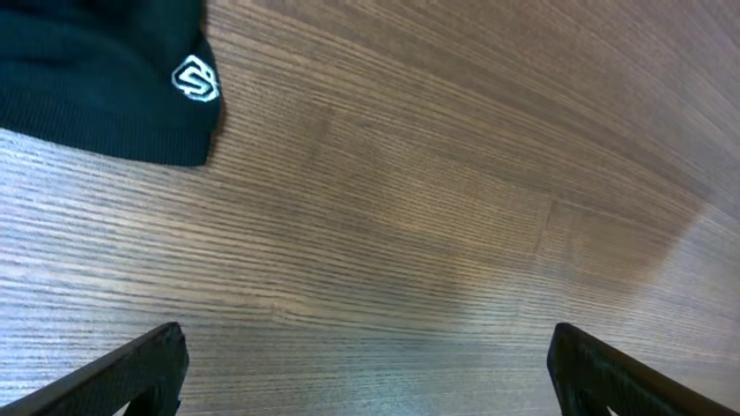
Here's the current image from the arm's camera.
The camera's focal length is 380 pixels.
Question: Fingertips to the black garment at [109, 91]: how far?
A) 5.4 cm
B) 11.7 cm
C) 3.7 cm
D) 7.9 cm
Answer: B) 11.7 cm

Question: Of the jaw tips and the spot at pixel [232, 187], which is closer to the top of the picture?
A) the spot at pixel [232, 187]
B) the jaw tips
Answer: A) the spot at pixel [232, 187]

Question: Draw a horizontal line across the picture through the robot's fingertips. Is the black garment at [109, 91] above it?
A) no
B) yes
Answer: B) yes

